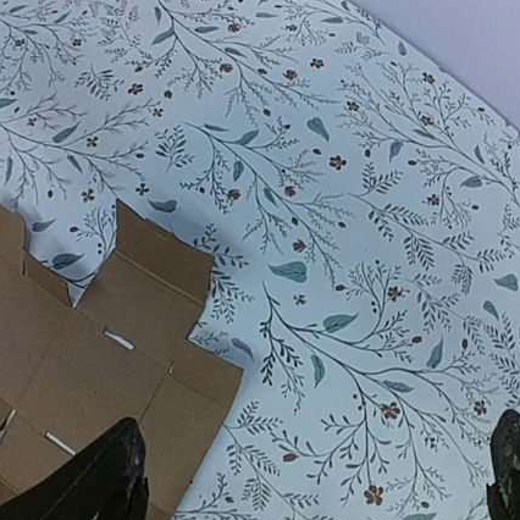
Q: how far to the cardboard at pixel column 57, row 371 from the fingertips
Use centimetres. Return JSON.
A: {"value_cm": 29.6}
